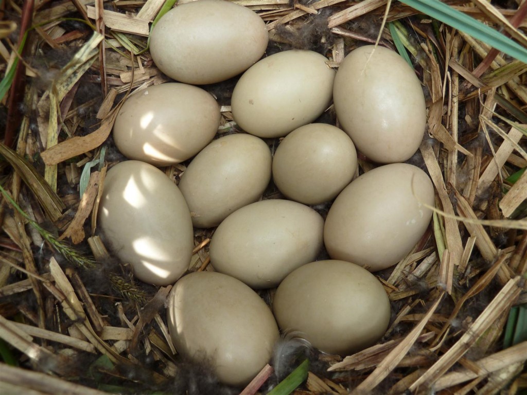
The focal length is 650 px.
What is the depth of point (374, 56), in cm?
29.7
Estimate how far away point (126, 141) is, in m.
0.30
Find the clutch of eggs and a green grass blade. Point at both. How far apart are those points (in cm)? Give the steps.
Clutch of eggs: at (246, 176), depth ≈ 30.6 cm
Green grass blade: at (399, 43), depth ≈ 31.3 cm
Difference across the image ≈ 9.8 cm
Depth difference = 31.3 − 30.6 = 0.7 cm
Distance = √(difference across the image² + depth difference²) = √(9.8² + 0.7²) = 9.8 cm
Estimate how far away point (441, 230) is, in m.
0.29
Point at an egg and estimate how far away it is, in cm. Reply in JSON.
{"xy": [146, 221], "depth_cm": 28.4}
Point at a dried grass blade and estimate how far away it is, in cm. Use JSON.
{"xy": [445, 203], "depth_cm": 29.5}
